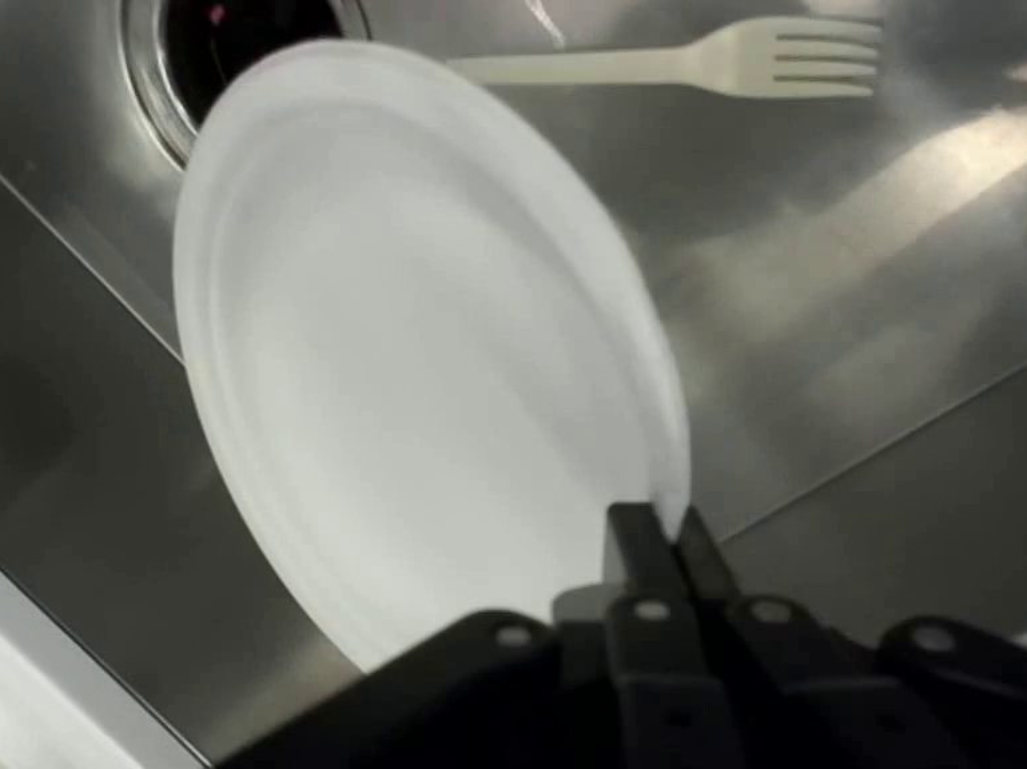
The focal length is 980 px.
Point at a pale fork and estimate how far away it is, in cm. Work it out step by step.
Position in the image: (681, 64)
Opposite edges: (469, 58), (878, 58)
Apparent size = 878 − 469 = 409 px
Physical size ≈ 14.6 cm
Distance from the camera = focal length × physical size / apparent size = 980 × 14.6 / 409 = 35.0 cm
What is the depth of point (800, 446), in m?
0.390
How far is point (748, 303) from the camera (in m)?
0.377
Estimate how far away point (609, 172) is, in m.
0.376
